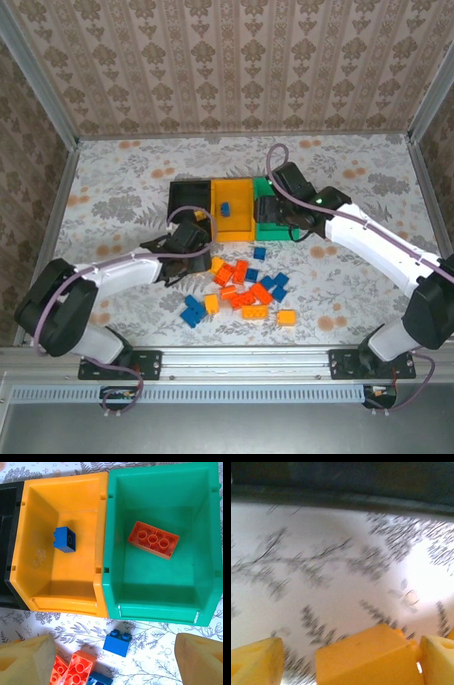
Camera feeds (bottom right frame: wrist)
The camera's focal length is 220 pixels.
The gripper's vertical error to the black bin at (334, 468), expressed in its own frame, is 7.0 centimeters up.
The left-right offset of the yellow brick at (373, 672) with respect to the end effector is 0.8 centimeters right.
Centering the tool tip on the black bin at (334, 468) calls for a sideways translation of 0.6 centimeters left.
The approach depth from the fingertips to the black bin at (334, 468) is about 0.9 centimeters.
